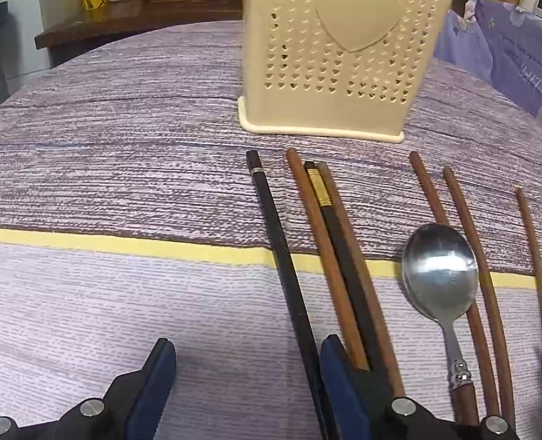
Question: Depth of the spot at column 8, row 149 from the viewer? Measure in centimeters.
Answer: It's about 20.5 cm away.

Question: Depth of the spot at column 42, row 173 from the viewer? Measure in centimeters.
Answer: It's about 19.0 cm away.

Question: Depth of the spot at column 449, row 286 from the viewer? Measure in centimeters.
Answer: It's about 14.1 cm away.

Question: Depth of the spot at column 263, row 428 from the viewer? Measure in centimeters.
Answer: It's about 10.4 cm away.

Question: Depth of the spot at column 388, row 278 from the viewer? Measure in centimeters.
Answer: It's about 15.8 cm away.

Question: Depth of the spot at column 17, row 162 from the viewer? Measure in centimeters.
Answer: It's about 19.8 cm away.

